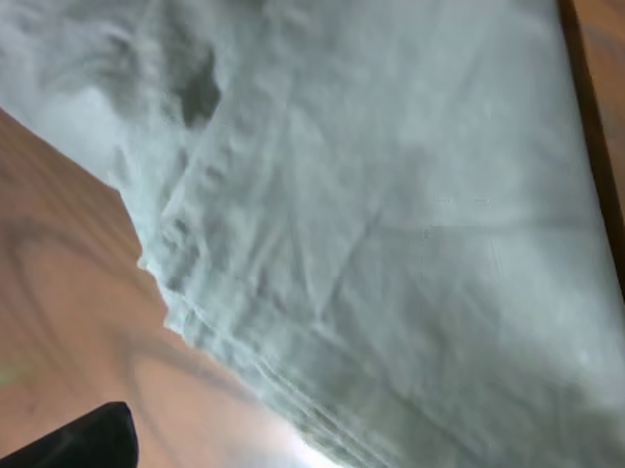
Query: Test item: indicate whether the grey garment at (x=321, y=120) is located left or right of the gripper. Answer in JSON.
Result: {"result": "left"}
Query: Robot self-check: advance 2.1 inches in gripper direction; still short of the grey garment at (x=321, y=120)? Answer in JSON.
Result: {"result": true}
